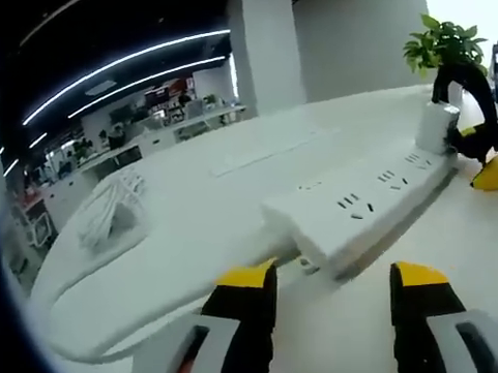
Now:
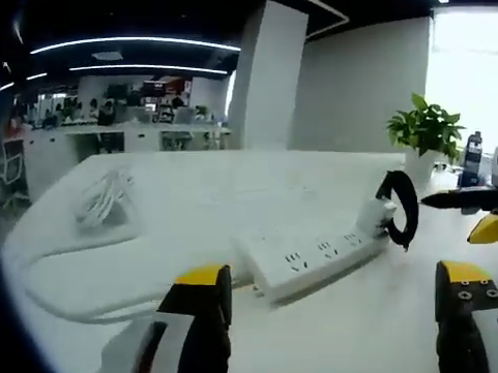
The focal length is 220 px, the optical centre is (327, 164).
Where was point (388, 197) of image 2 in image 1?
[445, 100]
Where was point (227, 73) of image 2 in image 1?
[225, 58]
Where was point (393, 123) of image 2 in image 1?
[410, 49]
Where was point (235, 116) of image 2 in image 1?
[245, 92]
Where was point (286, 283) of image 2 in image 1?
[347, 245]
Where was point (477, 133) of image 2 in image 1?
out of view
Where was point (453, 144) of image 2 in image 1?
[477, 58]
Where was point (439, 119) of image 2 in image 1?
[456, 36]
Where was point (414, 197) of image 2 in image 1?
[486, 86]
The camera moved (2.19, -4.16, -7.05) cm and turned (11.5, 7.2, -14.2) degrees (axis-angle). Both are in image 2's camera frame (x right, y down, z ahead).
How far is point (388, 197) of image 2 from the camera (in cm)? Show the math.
Same point in image 1: (445, 100)
Lens distortion: too large to triangulate
Depth by eye ~ 29.3 cm
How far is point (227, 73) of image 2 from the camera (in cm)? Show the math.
Same point in image 1: (225, 58)
Lens distortion: too large to triangulate
Depth by eye ~ 487.1 cm
